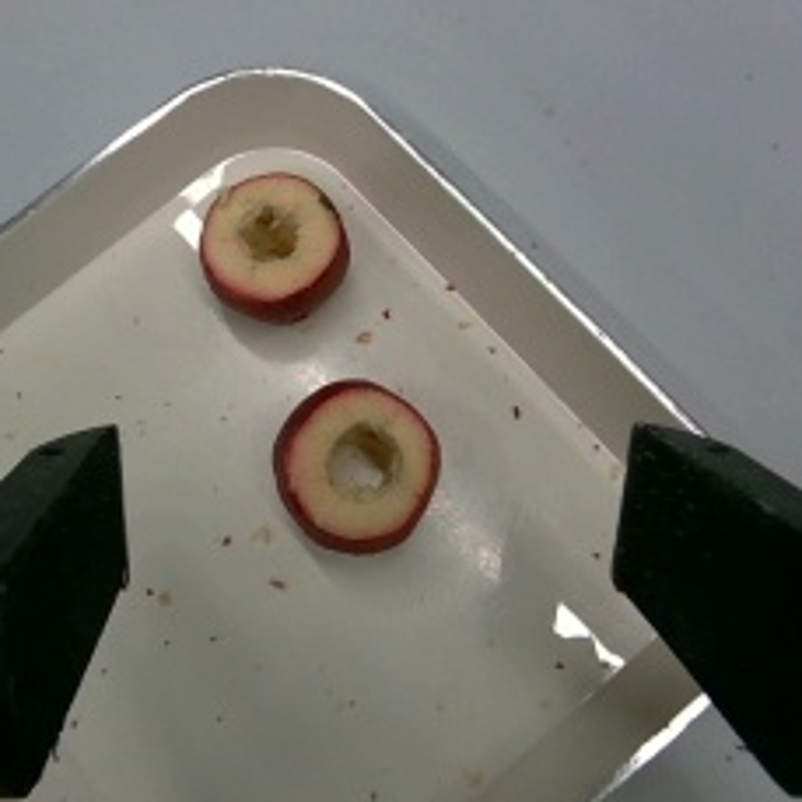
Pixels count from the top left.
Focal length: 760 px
The physical width of the fruit slice near (358, 443) comes out to 2.8 centimeters.
